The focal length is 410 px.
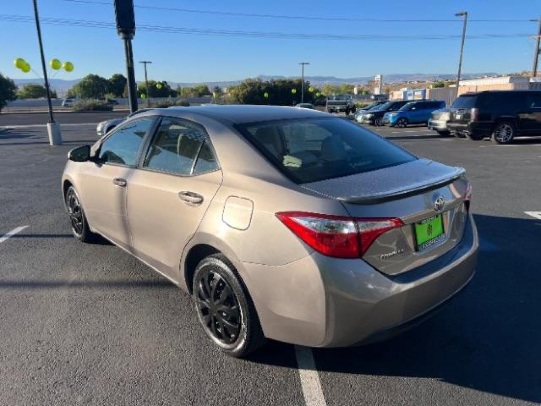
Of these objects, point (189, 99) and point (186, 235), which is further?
point (189, 99)

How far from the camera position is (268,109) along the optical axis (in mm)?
3455

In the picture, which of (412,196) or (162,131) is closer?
(412,196)

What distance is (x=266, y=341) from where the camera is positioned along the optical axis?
2580mm

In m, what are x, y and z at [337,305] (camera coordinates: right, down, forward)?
(0.34, 0.53, 2.10)

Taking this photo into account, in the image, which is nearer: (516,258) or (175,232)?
(175,232)

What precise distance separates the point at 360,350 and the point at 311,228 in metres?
1.13

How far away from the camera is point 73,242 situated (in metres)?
4.82

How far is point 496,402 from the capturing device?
7.47 ft

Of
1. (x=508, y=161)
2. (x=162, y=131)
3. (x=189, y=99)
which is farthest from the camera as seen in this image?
(x=189, y=99)

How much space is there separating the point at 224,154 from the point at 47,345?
1809mm

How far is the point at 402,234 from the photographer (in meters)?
2.20

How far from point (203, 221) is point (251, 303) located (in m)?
0.61

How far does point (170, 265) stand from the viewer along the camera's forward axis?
10.1 ft

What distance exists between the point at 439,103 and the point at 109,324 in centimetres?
2338

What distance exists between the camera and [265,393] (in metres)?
2.38

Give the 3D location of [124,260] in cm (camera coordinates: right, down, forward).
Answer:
(-152, 60, 427)

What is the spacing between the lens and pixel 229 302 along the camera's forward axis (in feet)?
8.55

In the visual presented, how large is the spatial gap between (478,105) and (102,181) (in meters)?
13.8

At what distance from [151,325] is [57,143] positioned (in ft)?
49.9

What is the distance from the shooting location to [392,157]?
3.03 metres

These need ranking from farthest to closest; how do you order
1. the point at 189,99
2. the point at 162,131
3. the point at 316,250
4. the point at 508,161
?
1. the point at 189,99
2. the point at 508,161
3. the point at 162,131
4. the point at 316,250

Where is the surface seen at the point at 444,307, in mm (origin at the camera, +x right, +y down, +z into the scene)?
(1064, 640, 2508)
